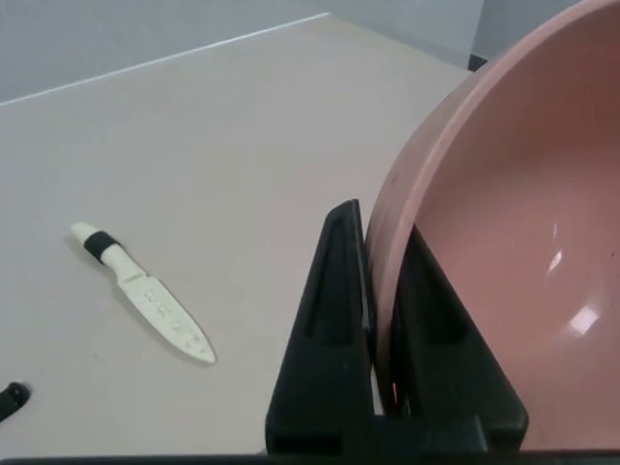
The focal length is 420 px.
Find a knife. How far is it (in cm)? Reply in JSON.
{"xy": [146, 296], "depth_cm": 34.5}
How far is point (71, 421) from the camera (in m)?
0.28
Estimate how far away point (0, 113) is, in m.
0.56
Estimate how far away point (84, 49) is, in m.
0.60
